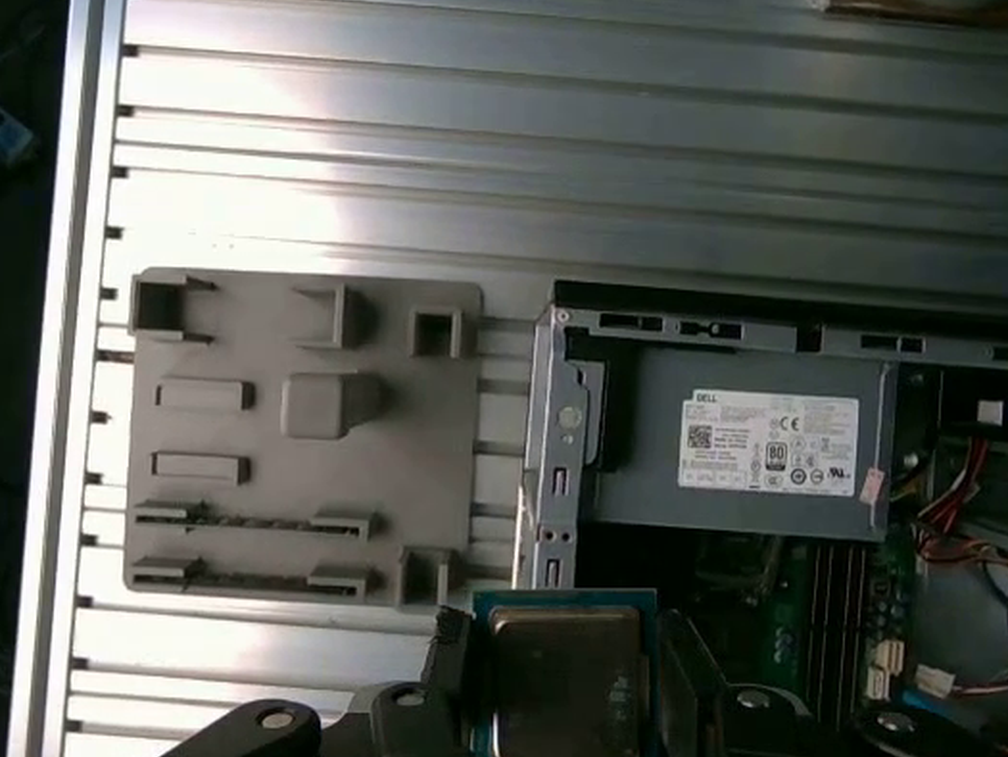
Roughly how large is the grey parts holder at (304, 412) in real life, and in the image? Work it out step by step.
Physical size ≈ 21.5 cm
Edges: (131, 429), (471, 446)
Apparent size = √((471 - 131)² + (446 - 429)²) = 340 px
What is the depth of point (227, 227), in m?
0.491
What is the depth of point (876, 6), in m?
0.485
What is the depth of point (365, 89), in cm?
49.2
